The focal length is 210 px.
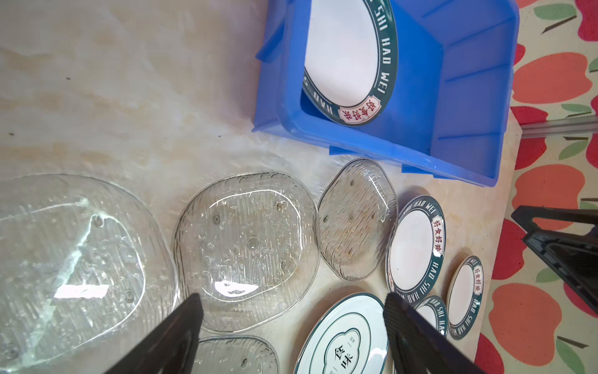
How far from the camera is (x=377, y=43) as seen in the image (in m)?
0.276

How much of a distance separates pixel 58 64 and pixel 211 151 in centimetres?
11.1

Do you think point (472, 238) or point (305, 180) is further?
point (472, 238)

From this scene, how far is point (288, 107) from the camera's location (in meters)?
0.126

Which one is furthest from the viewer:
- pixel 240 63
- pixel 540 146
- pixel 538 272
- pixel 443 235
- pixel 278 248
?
pixel 540 146

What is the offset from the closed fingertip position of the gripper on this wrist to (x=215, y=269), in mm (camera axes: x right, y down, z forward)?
(-77, 29, 112)

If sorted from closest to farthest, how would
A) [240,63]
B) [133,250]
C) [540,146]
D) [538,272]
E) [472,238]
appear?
[133,250] → [240,63] → [472,238] → [538,272] → [540,146]

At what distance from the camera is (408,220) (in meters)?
0.363

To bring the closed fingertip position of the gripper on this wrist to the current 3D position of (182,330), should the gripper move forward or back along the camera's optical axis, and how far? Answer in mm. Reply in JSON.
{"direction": "back", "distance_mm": 18}

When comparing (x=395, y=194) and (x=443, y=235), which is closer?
(x=395, y=194)

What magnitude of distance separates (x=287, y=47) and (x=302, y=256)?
8.23 inches

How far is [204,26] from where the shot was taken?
18.6 cm

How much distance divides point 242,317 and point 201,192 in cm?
13.4

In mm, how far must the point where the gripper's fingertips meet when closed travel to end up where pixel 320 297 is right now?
209

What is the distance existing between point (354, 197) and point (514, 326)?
0.706m

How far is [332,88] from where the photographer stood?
24.2 cm

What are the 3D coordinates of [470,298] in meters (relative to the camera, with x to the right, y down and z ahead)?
(0.438, 0.269, 0.520)

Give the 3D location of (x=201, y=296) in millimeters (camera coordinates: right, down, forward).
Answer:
(-90, 102, 202)

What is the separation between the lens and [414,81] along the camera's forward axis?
33.8cm

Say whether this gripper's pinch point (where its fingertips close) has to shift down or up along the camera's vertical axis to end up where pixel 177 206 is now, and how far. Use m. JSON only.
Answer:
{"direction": "up", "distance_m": 0.031}

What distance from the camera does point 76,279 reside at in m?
0.155

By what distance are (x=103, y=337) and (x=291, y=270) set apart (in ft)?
0.564

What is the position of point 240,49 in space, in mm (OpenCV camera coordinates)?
(-53, -121, 203)

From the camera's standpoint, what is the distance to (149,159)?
17.3cm

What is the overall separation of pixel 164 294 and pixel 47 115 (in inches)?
5.98

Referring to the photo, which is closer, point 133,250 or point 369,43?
point 133,250

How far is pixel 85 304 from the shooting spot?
159 mm
